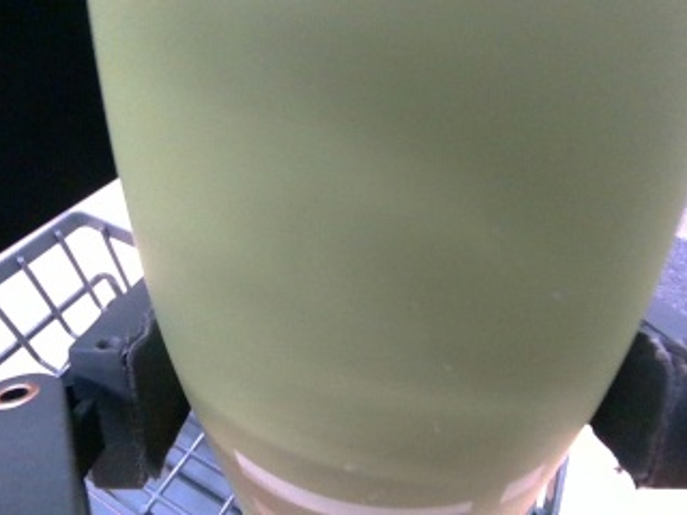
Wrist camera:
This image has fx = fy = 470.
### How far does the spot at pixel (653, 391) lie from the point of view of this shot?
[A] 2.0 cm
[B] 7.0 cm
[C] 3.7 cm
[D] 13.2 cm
B

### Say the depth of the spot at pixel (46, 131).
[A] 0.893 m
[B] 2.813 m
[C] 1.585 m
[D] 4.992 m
A

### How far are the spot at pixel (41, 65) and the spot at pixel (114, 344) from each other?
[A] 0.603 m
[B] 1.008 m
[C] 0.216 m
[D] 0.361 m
B

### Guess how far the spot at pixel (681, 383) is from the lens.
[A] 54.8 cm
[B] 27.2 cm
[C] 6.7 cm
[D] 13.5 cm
C

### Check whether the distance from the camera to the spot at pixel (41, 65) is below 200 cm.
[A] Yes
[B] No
A

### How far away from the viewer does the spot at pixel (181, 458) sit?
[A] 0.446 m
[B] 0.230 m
B

